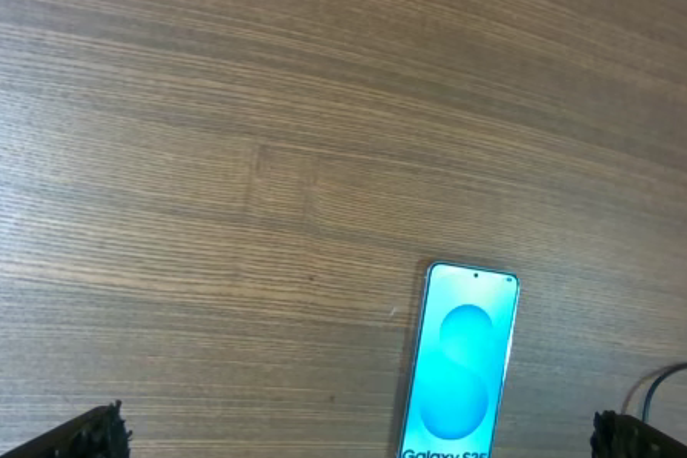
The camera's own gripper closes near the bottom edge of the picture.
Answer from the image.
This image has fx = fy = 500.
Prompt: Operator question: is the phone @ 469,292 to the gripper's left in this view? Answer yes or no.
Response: no

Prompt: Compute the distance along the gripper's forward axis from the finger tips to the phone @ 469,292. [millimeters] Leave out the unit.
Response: 227

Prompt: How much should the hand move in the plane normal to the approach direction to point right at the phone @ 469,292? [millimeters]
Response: right by 69; down by 98

